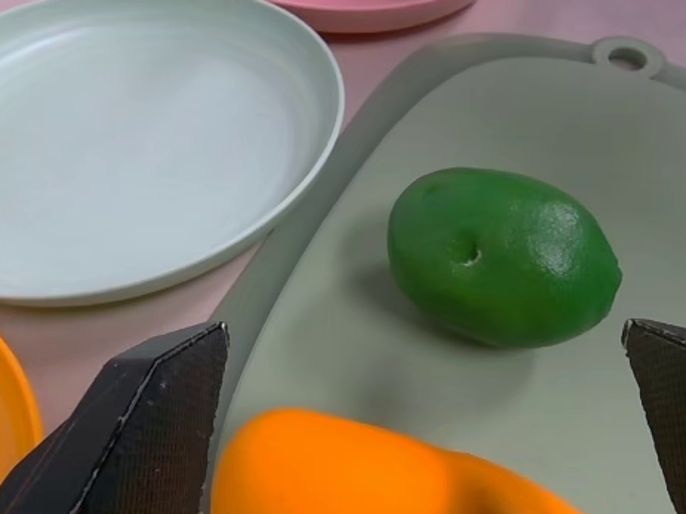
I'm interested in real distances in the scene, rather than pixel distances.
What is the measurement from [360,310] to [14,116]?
0.625ft

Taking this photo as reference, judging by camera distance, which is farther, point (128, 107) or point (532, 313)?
point (128, 107)

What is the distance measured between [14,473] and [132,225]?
0.565ft

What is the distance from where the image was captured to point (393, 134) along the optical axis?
24.9 cm

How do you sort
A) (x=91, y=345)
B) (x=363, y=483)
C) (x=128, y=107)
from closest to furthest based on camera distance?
(x=363, y=483) < (x=91, y=345) < (x=128, y=107)

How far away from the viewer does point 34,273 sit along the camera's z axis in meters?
0.212

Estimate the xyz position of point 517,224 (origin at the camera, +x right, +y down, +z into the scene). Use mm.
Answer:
(45, -8, 151)

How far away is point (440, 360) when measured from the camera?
0.179 meters

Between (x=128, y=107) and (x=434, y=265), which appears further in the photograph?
(x=128, y=107)

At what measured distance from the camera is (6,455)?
6.26 inches

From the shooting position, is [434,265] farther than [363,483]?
Yes

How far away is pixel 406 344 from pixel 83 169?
15.9cm

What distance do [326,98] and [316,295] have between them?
0.091m

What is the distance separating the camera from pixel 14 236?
227 mm

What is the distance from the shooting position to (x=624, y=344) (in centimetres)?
10.5

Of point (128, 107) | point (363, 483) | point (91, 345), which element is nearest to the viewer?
point (363, 483)

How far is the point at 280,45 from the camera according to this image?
0.274 meters

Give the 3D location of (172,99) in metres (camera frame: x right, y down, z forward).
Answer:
(-0.078, -0.072, 0.277)

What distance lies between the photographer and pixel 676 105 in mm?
255

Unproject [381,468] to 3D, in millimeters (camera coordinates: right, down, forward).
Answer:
(7, 40, 108)

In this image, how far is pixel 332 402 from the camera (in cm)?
17.1

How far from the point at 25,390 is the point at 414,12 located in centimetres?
23.3
